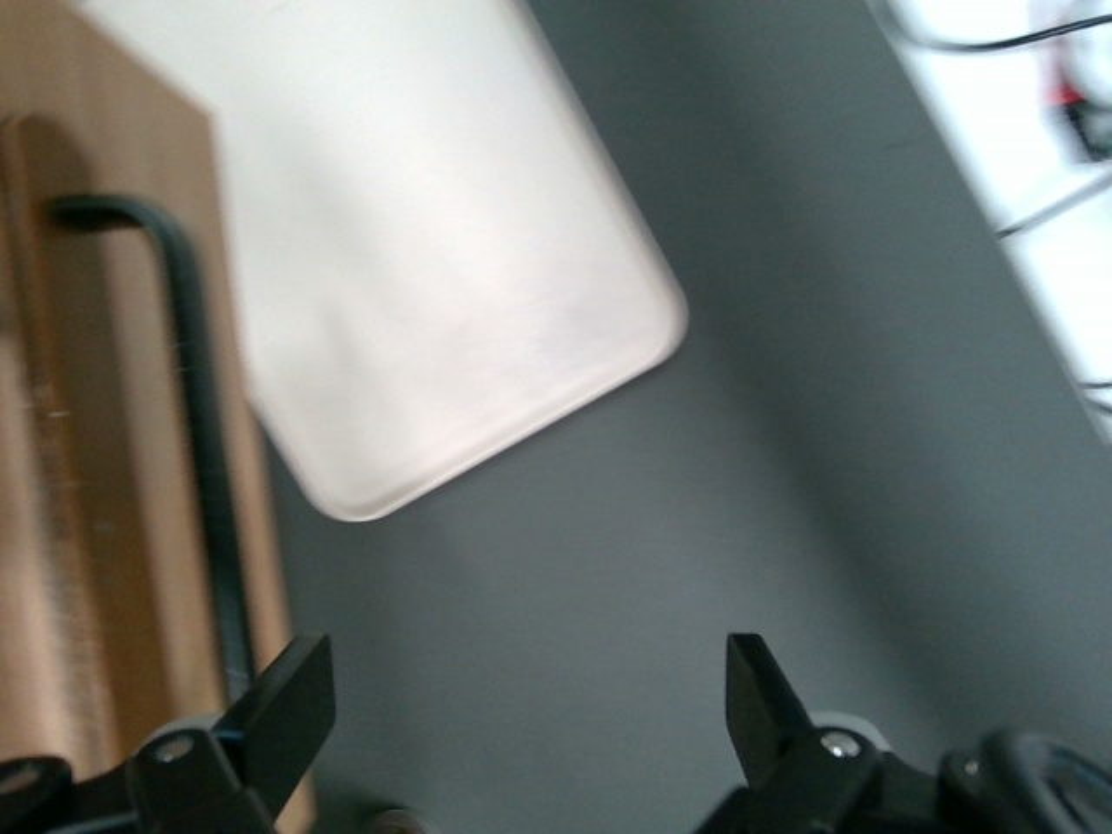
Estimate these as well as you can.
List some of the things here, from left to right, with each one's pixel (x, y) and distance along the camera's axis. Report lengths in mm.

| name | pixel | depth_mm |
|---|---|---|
| wooden cabinet | [108, 628] | 182 |
| white plastic tray | [438, 259] | 440 |

